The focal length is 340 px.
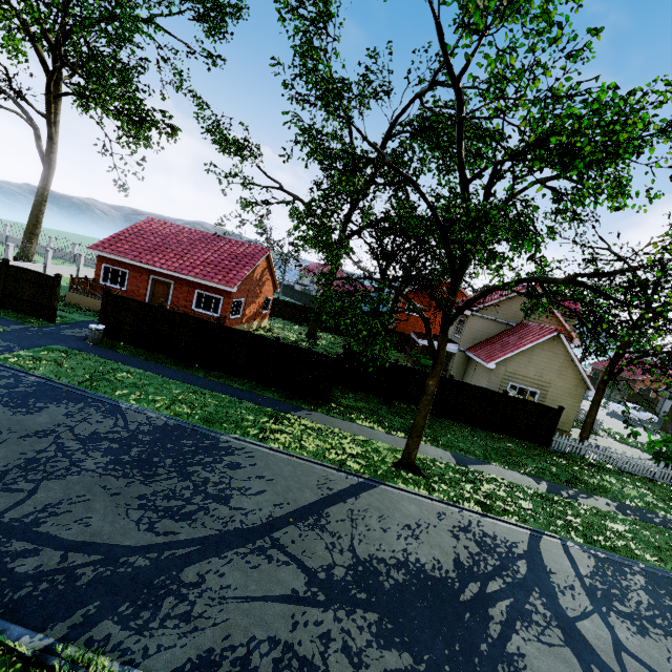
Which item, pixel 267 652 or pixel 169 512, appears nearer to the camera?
pixel 267 652

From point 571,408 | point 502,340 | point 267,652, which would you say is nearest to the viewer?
point 267,652

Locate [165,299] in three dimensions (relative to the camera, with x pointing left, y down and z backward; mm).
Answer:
(11894, -2525, -23422)

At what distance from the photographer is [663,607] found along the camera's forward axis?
29.2ft

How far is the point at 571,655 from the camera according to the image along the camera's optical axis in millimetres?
6801

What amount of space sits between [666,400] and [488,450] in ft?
131

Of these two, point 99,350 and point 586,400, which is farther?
point 586,400

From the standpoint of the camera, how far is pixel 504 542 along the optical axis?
985cm

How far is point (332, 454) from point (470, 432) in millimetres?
9315

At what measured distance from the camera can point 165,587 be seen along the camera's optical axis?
6000 mm

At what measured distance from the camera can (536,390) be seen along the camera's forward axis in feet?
72.3

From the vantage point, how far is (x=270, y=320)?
3684 cm

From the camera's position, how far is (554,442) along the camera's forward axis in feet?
60.6

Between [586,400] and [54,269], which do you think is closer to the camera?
[54,269]

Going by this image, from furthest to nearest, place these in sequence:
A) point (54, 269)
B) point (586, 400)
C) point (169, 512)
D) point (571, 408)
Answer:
point (586, 400)
point (54, 269)
point (571, 408)
point (169, 512)

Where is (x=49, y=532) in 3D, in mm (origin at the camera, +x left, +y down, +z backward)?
(5475, 3767, -6430)

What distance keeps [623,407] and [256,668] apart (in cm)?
4706

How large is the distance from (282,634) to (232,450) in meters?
5.74

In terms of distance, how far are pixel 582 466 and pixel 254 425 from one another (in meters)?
16.6

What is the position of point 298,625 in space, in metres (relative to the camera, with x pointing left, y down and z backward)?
(0.66, 5.14, -5.97)

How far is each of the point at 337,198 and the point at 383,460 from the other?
1532cm

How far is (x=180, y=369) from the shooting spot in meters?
16.0

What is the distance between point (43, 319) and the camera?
17531 mm
